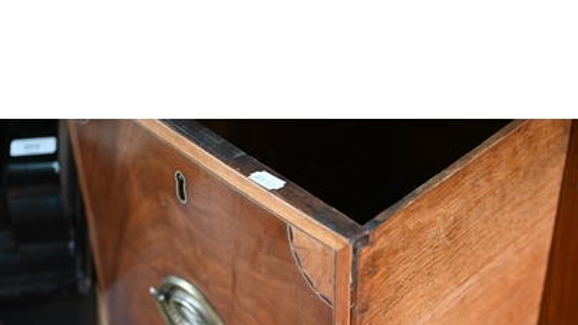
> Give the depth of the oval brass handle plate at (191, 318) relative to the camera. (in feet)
roughly 4.6 ft
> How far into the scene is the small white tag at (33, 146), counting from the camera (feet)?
roughly 5.0 ft
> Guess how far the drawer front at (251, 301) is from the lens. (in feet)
roughly 4.2 ft
